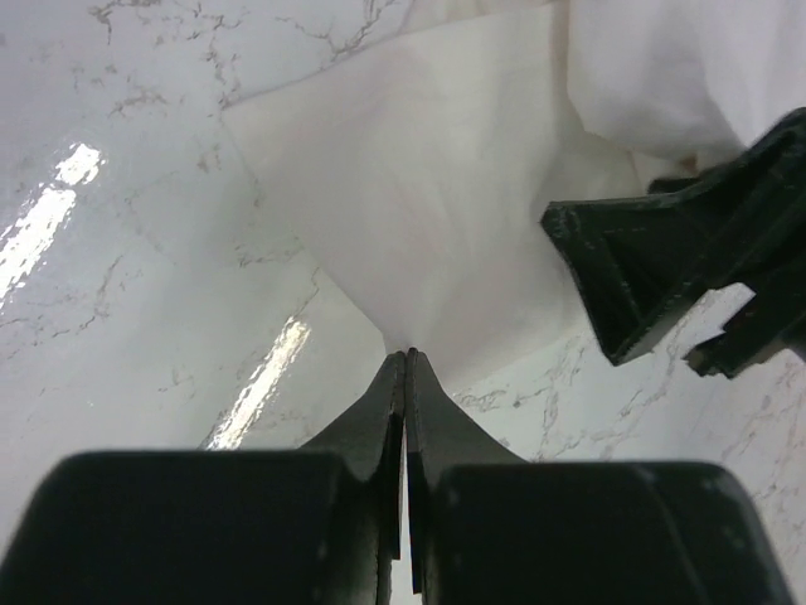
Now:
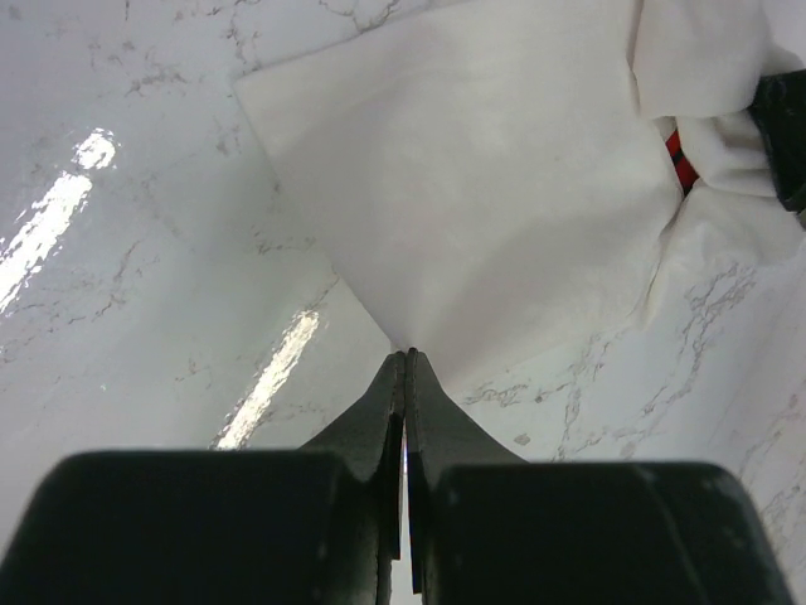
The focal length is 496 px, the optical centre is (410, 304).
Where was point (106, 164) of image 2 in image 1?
[89, 182]
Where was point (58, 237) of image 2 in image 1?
[42, 253]
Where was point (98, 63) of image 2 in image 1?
[82, 86]
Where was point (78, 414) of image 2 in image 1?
[63, 425]
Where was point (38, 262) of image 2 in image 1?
[22, 278]
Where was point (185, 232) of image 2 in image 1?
[168, 247]
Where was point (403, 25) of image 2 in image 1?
[377, 47]
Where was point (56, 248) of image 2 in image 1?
[40, 264]
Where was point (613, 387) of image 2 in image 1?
[590, 391]
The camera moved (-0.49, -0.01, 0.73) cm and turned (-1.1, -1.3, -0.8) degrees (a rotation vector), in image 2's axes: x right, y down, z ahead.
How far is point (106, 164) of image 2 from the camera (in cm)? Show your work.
In image 1: (89, 182)
Lens distortion: small
Without the rotation = (89, 182) rotated by (1.1, 1.3, 0.8) degrees = (105, 169)
Parallax in y = 169 - 164 = 5 px, too small to triangulate
Depth by eye: about 16.4 cm
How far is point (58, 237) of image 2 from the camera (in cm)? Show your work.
In image 1: (42, 253)
Lens distortion: small
Without the rotation = (42, 253) rotated by (1.1, 1.3, 0.8) degrees = (59, 239)
Parallax in y = 239 - 237 = 2 px, too small to triangulate
Depth by eye: about 16.2 cm
